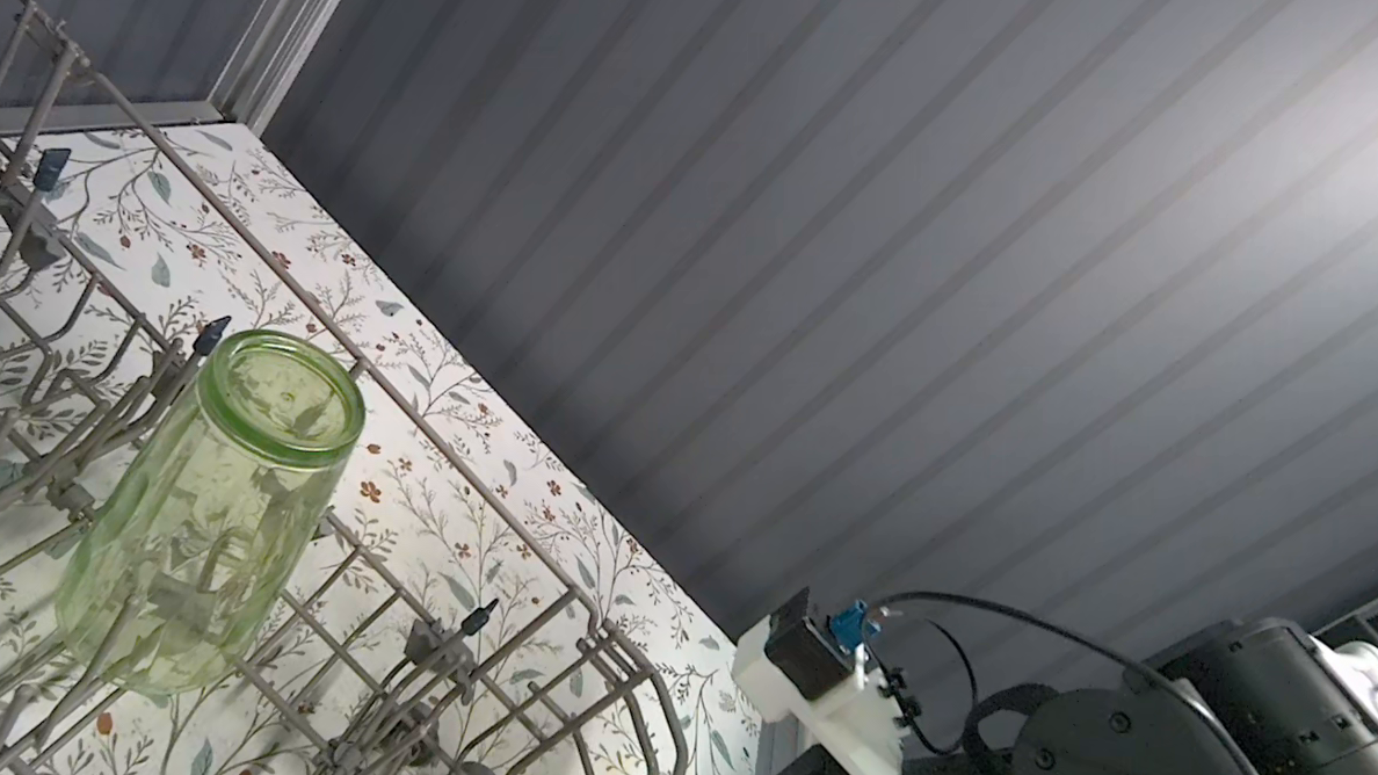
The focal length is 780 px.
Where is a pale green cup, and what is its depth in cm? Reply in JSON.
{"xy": [208, 530], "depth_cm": 28.9}
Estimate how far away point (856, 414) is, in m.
0.71
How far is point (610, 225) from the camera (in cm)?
71.1
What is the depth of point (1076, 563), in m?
0.71
